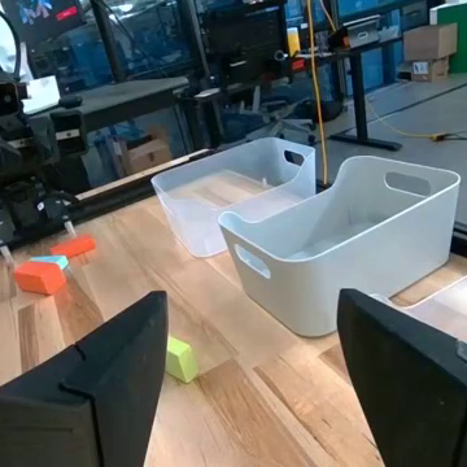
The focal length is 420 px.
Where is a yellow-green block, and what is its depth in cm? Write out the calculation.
Pixel: (182, 369)
Edges: (182, 341), (182, 380)
Size in pixels = 380 - 341 = 39 px
True size ~ 3.1 cm
Distance = focal length * true size / size in pixels = 420 * 3.1 / 39 = 33.4 cm
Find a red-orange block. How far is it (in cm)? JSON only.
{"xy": [38, 276], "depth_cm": 52.7}
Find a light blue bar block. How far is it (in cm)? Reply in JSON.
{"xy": [59, 260], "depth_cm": 58.4}
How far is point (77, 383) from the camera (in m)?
0.061
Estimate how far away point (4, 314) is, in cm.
50.7
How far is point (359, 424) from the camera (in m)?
0.270
